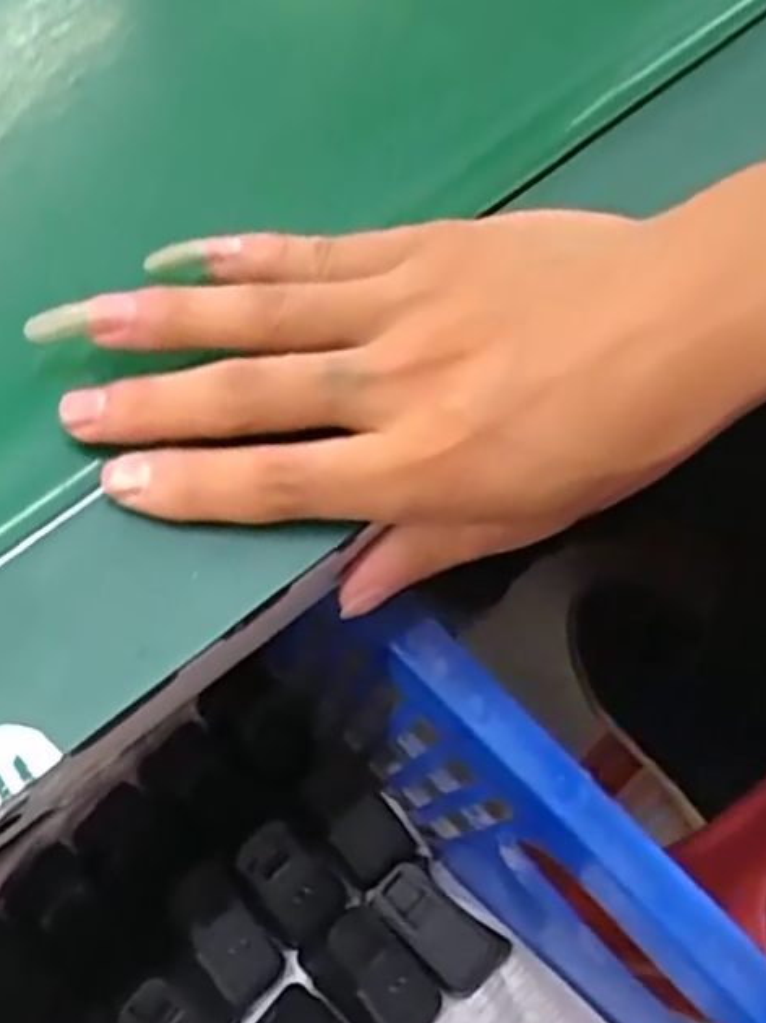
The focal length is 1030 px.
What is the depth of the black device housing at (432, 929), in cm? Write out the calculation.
Opposite edges: (387, 879), (490, 976)
Actual span ≈ 7.1 cm
Apparent span = √((490 − 387)² + (976 − 879)²) = 141 px
Depth = focal length × actual span ÷ apparent span = 1030 × 7.1 ÷ 141 = 51.9 cm
